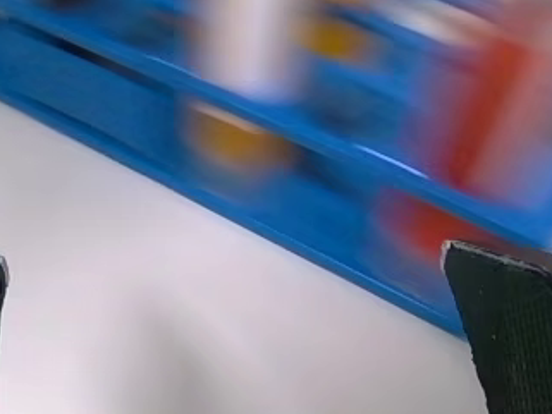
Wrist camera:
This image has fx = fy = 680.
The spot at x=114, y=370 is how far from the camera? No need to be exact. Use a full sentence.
The distance from the camera to the spot at x=114, y=370 is 7 inches.
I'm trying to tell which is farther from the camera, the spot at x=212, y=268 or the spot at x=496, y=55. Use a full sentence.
Checking the spot at x=212, y=268 against the spot at x=496, y=55, the farther from the camera turns out to be the spot at x=212, y=268.
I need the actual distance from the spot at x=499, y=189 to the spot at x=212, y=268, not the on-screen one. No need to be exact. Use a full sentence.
The spot at x=212, y=268 lies at a distance from the spot at x=499, y=189 of about 3 inches.
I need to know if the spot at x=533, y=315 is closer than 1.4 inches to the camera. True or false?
false
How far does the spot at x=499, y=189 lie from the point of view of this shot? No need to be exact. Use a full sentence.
The range from the camera to the spot at x=499, y=189 is 7 inches.
